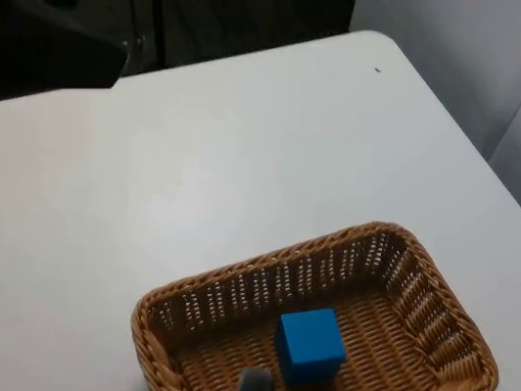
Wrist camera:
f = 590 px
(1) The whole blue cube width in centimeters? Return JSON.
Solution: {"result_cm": 5.9}
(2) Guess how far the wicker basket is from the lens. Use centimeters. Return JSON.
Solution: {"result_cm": 58.1}
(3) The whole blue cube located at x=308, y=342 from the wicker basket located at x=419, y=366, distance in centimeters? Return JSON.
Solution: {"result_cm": 13.1}
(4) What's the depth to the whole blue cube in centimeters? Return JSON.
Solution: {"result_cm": 52.2}
